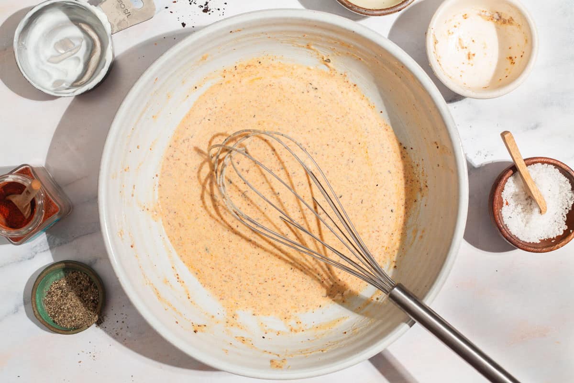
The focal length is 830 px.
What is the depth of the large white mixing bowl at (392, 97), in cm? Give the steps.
Endpoints: (99, 192), (469, 192)
Actual span ≈ 27.8 cm
Span in pixels = 469 − 99 = 370 px
Depth = focal length × actual span ÷ span in pixels = 830 × 27.8 ÷ 370 = 62.4 cm
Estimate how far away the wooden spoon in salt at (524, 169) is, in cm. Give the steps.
Endpoints: (503, 131), (544, 213)
Actual span ≈ 6.9 cm
Span in pixels = √((544 − 503)² + (213 − 131)²) = 92 px
Depth = focal length × actual span ÷ span in pixels = 830 × 6.9 ÷ 92 = 62.2 cm
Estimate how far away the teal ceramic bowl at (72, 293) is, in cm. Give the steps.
Endpoints: (30, 297), (105, 297)
Actual span ≈ 5.7 cm
Span in pixels = 105 − 30 = 75 px
Depth = focal length × actual span ÷ span in pixels = 830 × 5.7 ÷ 75 = 63.1 cm
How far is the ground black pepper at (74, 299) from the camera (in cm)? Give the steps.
Endpoints: (70, 270), (70, 329)
Actual span ≈ 4.6 cm
Span in pixels = 329 − 270 = 59 px
Depth = focal length × actual span ÷ span in pixels = 830 × 4.6 ÷ 59 = 64.7 cm
